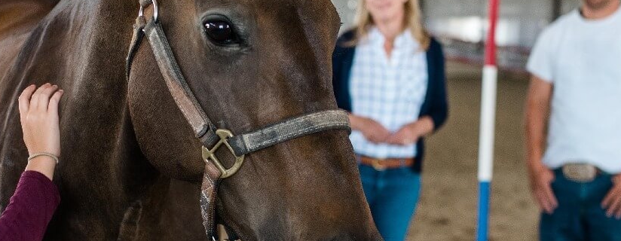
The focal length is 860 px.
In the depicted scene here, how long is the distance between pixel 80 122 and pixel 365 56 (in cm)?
155

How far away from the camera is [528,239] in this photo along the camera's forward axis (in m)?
5.77

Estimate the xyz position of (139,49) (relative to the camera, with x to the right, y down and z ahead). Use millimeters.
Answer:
(-282, -117, 1405)

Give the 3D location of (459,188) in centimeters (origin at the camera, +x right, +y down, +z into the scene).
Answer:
(126, 58, 747)

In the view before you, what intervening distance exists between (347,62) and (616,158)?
3.10 ft

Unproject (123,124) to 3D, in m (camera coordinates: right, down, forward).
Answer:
(-0.33, 0.01, 1.52)

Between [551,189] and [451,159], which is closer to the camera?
[551,189]

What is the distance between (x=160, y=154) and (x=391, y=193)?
1632 millimetres

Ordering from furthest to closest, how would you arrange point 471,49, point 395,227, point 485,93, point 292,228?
1. point 471,49
2. point 485,93
3. point 395,227
4. point 292,228

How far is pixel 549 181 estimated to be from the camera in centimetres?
302

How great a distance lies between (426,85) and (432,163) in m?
5.72

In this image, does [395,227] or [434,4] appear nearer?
[395,227]

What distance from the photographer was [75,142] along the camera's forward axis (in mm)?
1612

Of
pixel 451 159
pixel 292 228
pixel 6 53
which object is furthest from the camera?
pixel 451 159

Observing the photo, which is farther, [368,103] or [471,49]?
[471,49]

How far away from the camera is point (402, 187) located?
2943 millimetres

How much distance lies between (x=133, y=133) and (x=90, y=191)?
0.58ft

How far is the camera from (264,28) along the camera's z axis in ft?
4.15

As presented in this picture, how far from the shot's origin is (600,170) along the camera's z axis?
9.58 ft

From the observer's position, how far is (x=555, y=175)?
302cm

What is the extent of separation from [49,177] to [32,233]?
0.36ft

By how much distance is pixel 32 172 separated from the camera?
56.0 inches

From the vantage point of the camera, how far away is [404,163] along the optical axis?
116 inches
